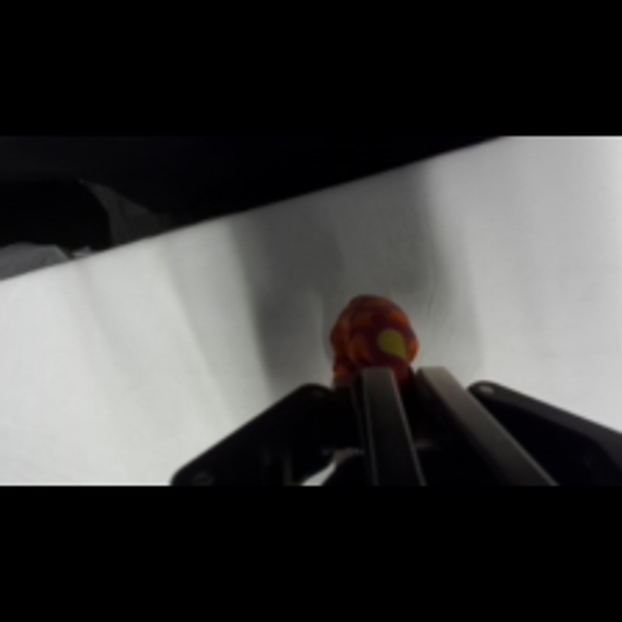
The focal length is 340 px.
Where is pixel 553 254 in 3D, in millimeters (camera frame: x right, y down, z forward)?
(144, -37, 200)

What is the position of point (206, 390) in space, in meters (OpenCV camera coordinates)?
(-0.067, 0.048, 0.214)

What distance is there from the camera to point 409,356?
0.452ft

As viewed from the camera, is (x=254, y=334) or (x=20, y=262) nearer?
(x=254, y=334)

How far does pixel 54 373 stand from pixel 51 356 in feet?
0.036

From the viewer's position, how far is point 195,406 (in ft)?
0.709

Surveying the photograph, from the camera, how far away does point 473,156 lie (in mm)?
193

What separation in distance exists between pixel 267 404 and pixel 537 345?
0.172m

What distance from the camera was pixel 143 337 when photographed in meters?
0.209

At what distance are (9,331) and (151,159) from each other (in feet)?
0.457

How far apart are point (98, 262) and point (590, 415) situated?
12.62 inches

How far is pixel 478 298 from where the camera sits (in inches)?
8.03

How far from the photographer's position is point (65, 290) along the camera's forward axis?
205mm

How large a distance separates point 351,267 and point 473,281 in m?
0.074

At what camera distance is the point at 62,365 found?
0.213m

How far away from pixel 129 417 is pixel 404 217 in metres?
0.214

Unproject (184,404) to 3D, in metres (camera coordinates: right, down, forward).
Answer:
(-0.082, 0.057, 0.216)

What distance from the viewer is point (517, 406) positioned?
0.098 m

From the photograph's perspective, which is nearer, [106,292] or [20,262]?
[106,292]

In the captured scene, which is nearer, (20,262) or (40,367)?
(40,367)

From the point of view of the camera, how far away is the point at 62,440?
0.220m
